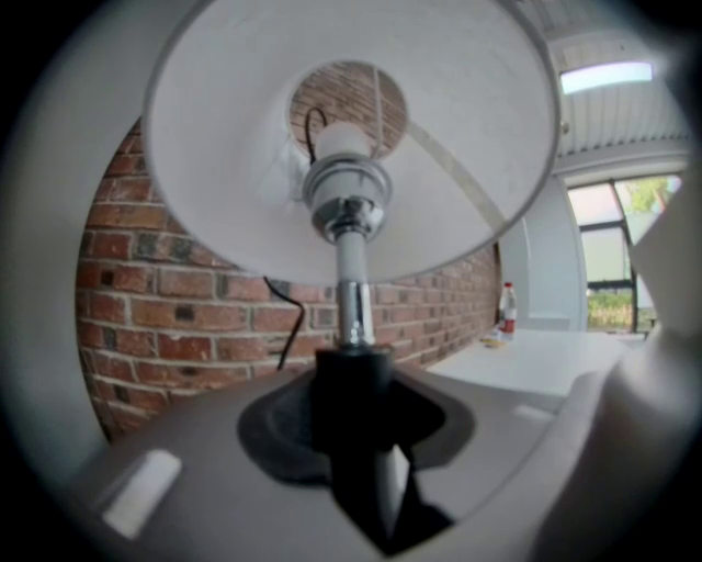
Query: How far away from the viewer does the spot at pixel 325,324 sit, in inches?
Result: 14.2 in, roughly.
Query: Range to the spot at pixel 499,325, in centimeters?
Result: Somewhere near 50.5 cm.
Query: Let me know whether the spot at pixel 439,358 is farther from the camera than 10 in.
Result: yes
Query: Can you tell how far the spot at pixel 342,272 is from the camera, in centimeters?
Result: Approximately 9.5 cm.
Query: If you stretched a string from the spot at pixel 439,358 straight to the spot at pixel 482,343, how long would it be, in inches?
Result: Somewhere around 7.7 in.
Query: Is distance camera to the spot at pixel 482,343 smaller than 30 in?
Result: yes
